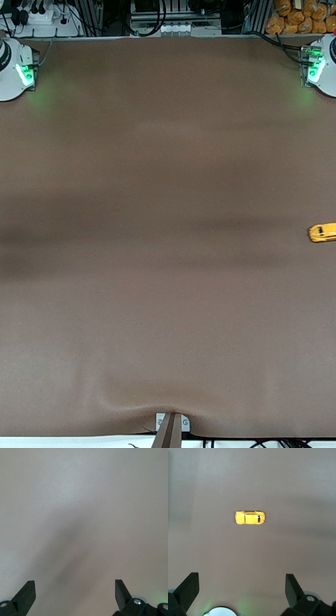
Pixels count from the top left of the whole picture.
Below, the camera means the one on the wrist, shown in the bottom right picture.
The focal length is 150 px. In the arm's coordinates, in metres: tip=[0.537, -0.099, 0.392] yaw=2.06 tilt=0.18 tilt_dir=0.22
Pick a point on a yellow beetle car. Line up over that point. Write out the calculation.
Yellow beetle car: at (250, 517)
Going straight down, the gripper lands at: (253, 516)
Gap right in the picture ~ -0.011 m
Gap up in the picture ~ -0.003 m
Picture right, in the arm's axes = (cos(yaw), sin(yaw)) = (cos(2.06), sin(2.06)) = (-0.470, 0.883)
Picture up, in the arm's axes = (-sin(yaw), cos(yaw)) = (-0.883, -0.470)
Move = gap right * picture right + gap up * picture up = -0.011 * (-0.470, 0.883) + (-0.003) * (-0.883, -0.470) = (0.008, -0.008) m
New position = tip + move = (0.537, -0.099) + (0.008, -0.008) = (0.545, -0.107) m
Distance to move = sqrt(0.008**2 + (-0.008)**2) = 0.011 m
Lined up to begin with (within 0.02 m)? 0.011 < 0.02, so yes
